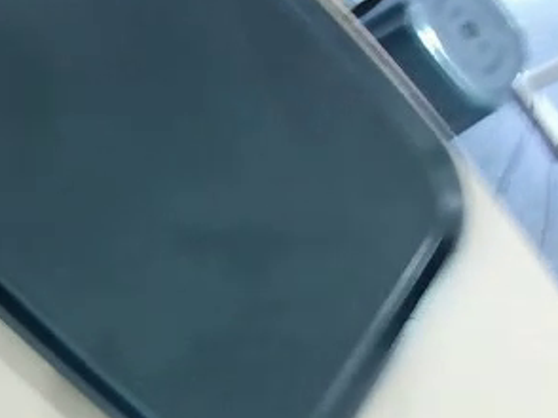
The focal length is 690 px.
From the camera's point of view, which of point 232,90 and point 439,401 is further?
point 439,401

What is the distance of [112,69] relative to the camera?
35.1cm

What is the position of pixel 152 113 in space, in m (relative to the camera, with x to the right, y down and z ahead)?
(-0.066, -0.051, 0.358)

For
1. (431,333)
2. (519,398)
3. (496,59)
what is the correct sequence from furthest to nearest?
(496,59), (519,398), (431,333)

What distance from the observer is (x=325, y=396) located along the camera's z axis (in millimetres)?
377

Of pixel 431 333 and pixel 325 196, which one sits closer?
pixel 325 196

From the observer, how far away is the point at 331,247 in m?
0.398

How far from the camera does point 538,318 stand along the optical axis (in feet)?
1.598

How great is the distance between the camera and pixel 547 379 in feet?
1.587

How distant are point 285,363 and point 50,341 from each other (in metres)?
0.130

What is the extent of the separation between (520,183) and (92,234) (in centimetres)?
169.5

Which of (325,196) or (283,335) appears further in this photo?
(325,196)

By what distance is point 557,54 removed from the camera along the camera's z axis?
2067 mm

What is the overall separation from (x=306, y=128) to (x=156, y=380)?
171 mm

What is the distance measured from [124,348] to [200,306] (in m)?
0.046

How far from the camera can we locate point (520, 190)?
1.832 metres

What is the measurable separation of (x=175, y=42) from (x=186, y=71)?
18 millimetres

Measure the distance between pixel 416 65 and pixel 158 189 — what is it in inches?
36.56

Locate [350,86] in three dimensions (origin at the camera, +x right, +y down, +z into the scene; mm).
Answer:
(46, -77, 431)

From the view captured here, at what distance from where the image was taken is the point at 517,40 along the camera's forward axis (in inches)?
50.64

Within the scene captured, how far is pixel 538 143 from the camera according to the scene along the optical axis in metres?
1.915

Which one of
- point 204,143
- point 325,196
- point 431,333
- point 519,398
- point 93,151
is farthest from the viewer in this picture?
point 519,398

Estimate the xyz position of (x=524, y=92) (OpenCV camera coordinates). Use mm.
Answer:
(721, -341, 1903)
